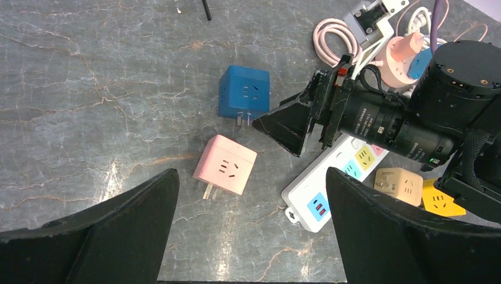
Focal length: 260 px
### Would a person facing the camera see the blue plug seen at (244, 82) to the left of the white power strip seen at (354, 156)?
no

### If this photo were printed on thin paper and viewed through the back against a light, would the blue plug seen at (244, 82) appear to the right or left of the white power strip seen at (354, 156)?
right

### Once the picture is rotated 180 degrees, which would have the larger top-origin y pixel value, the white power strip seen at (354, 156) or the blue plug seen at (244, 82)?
the blue plug

